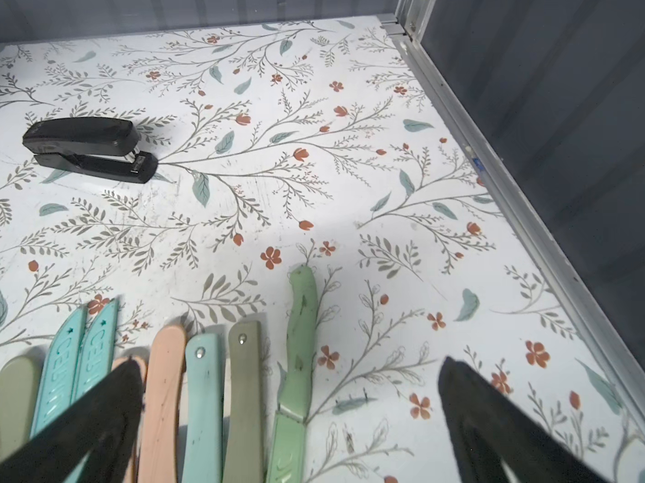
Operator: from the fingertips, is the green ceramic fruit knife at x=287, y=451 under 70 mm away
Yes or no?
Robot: No
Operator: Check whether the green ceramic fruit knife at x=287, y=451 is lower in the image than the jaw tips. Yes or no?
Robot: Yes
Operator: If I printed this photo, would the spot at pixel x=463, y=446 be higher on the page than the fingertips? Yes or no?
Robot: No
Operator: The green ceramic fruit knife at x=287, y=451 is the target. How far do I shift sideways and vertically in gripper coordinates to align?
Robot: 6 mm left, 115 mm down
